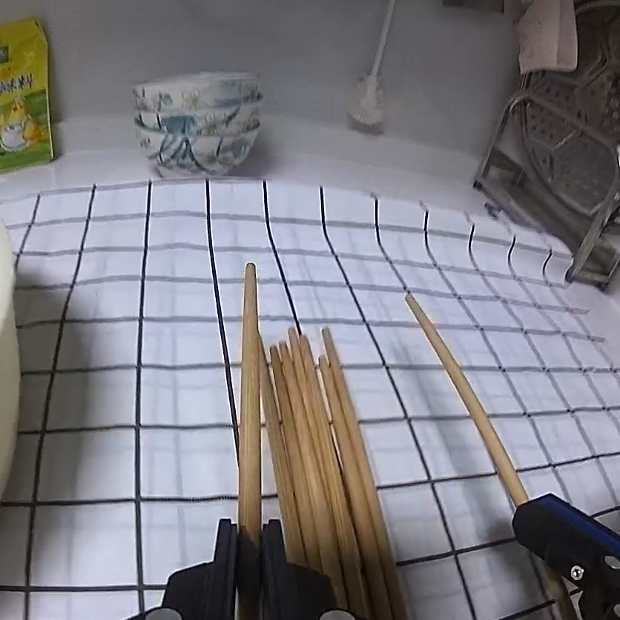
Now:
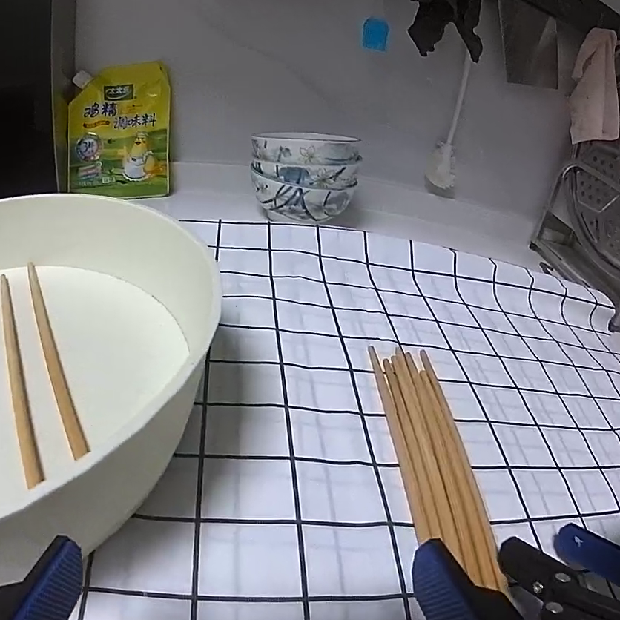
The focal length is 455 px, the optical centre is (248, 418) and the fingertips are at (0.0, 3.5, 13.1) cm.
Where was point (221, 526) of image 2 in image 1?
[51, 595]
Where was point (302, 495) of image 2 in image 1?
[147, 549]
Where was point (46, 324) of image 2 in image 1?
out of view
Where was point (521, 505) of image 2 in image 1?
[445, 533]
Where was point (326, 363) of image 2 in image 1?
[197, 359]
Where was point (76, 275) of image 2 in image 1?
out of view
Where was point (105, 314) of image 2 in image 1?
out of view
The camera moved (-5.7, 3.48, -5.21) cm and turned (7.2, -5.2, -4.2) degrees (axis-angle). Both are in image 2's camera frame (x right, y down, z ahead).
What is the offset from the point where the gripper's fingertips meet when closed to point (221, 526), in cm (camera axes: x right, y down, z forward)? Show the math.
In image 1: (51, 595)
Lens distortion: too large to triangulate
Depth by eye ~ 20.8 cm
Right of the camera = (x - centre x) * depth / focal length = (221 - 248) * 20.8 / 455 = -1.2 cm
Down from the camera = (y - centre y) * depth / focal length = (526 - 418) * 20.8 / 455 = 4.9 cm
From the fingertips = (right, down, depth) - fingertips = (-1.2, 4.9, 20.8) - (0.0, 3.5, 13.1) = (-1.2, 1.4, 7.7) cm
Would closing now pinch that exact spot? no
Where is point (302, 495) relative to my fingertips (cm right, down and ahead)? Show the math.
In image 1: (147, 549)
Lens distortion: small
Without the rotation = (147, 549) rotated by (-7.2, 5.2, 4.2) degrees = (174, 604)
Parallax in x = 174 - 302 = -128 px
Pixels from centre = 174 - 248 = -74 px
Depth = (focal length * move right - pixels from centre * move ahead) / parallax = (455 * (-5.7) - (-74) * (-5.21)) / (-128) = (-2593.5 - 385.54) / (-128) = -2979.04 / (-128) = 23.3 cm
Right of the camera = (x - centre x) * depth / focal length = (302 - 248) * 23.3 / 455 = 2.8 cm
Down from the camera = (y - centre y) * depth / focal length = (495 - 418) * 23.3 / 455 = 3.9 cm
From the fingertips = (right, down, depth) - fingertips = (2.8, 3.9, 23.3) - (0.0, 3.5, 13.1) = (2.8, 0.4, 10.2) cm
Would closing now pinch that exact spot? no
